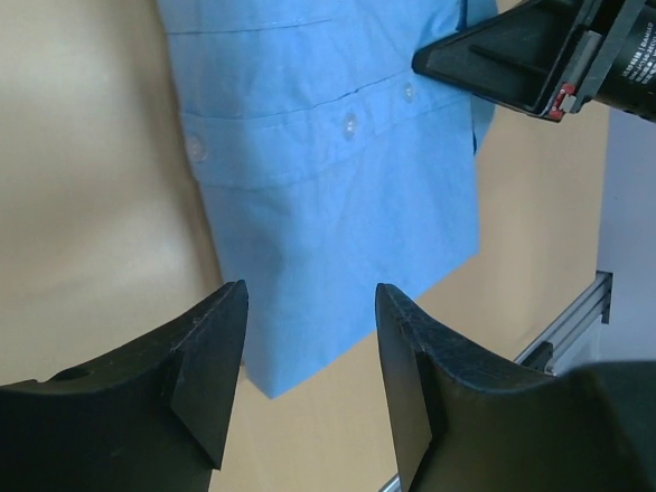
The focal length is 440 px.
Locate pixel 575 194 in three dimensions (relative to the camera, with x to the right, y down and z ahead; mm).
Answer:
(312, -66, 547)

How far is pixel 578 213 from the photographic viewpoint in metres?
0.565

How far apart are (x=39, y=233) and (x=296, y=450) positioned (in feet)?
0.678

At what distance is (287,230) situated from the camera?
20.9cm

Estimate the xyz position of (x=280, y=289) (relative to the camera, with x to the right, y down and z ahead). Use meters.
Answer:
(-0.024, 0.021, 0.218)

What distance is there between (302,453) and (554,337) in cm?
43.0

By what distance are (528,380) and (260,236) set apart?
0.159m

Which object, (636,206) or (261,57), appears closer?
(261,57)

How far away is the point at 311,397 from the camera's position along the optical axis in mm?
291

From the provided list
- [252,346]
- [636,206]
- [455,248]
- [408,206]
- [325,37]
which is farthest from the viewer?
[636,206]

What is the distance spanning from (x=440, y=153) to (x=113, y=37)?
19.9cm

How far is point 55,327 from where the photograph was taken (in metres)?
0.180

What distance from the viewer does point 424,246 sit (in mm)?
294

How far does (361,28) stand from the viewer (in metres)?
0.221

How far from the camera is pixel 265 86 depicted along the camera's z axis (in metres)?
0.186

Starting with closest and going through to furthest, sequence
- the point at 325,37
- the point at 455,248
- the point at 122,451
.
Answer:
the point at 122,451 < the point at 325,37 < the point at 455,248

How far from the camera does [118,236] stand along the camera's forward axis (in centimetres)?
19.1

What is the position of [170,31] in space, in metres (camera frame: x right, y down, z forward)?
(-0.066, -0.090, 0.181)

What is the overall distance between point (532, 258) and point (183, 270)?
1.345ft

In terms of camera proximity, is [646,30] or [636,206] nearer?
[646,30]

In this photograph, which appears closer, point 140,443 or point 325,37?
point 140,443

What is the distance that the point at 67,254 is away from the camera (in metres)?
0.179

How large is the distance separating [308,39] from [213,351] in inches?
5.86
